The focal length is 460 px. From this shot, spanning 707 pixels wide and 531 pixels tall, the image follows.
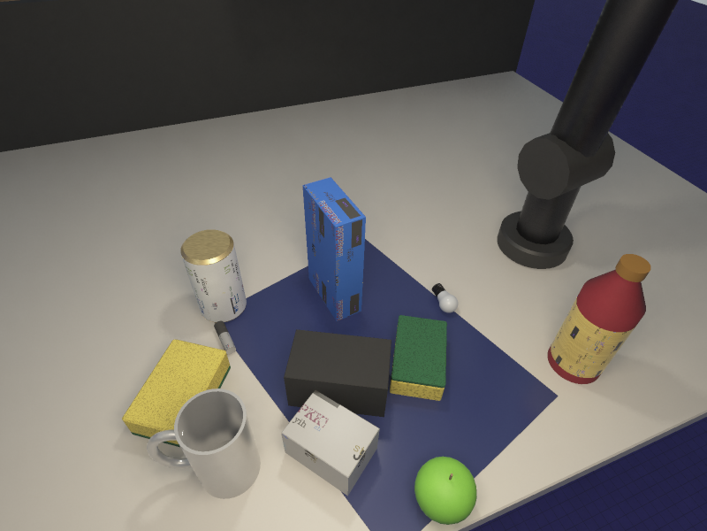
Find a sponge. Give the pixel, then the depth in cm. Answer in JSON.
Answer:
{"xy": [175, 387], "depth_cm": 53.5}

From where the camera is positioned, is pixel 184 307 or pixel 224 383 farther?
pixel 184 307

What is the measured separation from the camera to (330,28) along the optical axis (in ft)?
3.42

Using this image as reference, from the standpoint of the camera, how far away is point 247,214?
82.5cm

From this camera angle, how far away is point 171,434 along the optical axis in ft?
1.43

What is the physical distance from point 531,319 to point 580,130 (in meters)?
0.26

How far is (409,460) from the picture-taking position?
515mm

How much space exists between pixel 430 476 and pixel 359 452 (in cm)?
7.4

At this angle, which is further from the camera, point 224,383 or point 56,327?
point 56,327

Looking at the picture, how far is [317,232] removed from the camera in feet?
1.96

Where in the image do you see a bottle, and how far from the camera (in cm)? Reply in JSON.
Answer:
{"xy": [600, 321], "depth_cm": 51.2}

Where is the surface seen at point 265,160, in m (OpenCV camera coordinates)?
(-0.183, -0.217, 0.953)

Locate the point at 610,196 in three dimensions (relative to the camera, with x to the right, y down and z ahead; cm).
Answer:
(49.6, -13.4, 88.7)

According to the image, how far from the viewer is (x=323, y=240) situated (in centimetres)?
58.4

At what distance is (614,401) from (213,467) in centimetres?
48.0

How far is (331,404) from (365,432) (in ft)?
0.16

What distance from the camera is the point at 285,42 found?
3.363ft

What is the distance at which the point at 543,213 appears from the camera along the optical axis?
692 mm

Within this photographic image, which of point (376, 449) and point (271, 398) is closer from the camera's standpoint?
point (376, 449)

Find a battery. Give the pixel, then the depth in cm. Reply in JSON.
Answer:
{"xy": [224, 337], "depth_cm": 61.3}

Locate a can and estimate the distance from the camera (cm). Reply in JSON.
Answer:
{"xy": [214, 274], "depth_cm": 57.9}
